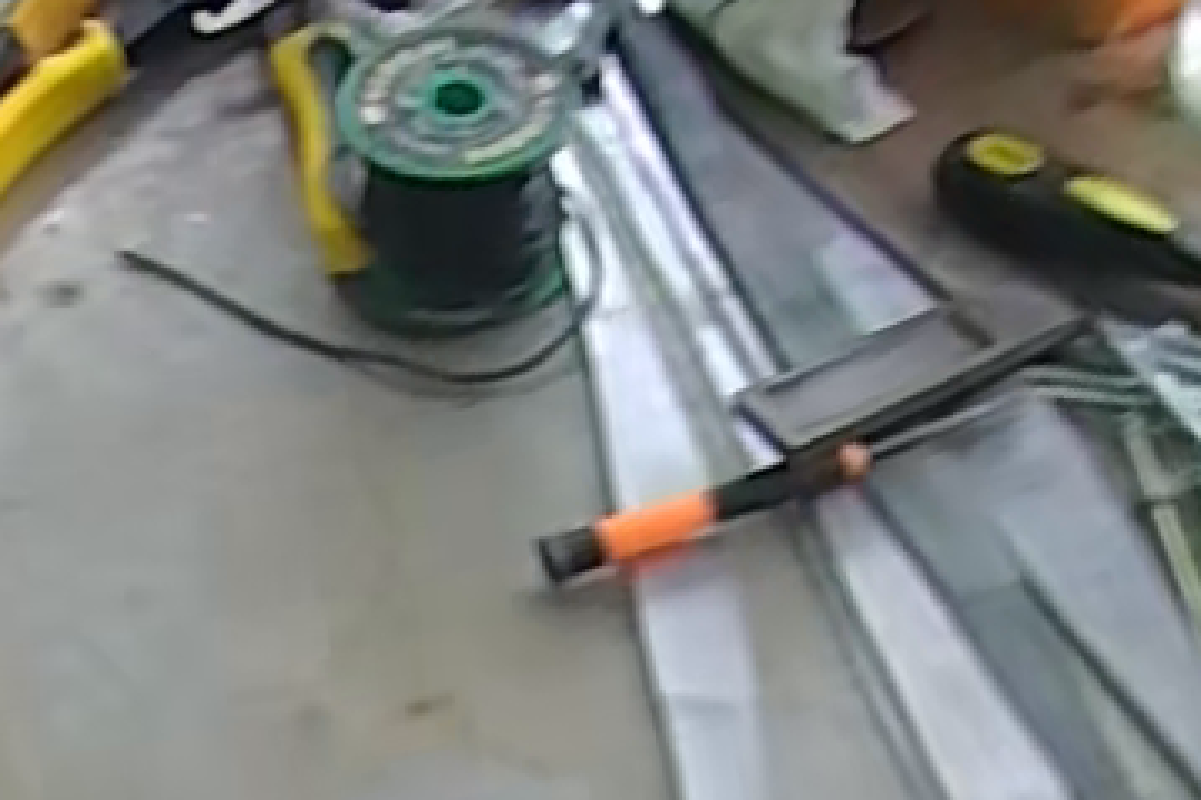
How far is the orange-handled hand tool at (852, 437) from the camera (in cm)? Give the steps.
Opposite edges: (537, 552), (1082, 315)
Actual size across the line of sight: about 17.0 cm
Size in pixels = sqrt((1082 - 537)^2 + (552 - 315)^2) = 594 px
Focal length: about 1960 px
Distance from the camera = focal length * actual size / size in pixels = 1960 * 17.0 / 594 = 56.1 cm
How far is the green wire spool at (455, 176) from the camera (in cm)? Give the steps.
Opposite edges: (451, 20), (449, 335)
Actual size across the line of sight: about 9.9 cm
Size in pixels = sqrt((451 - 449)^2 + (335 - 20)^2) = 315 px
Distance from the camera = focal length * actual size / size in pixels = 1960 * 9.9 / 315 = 61.6 cm
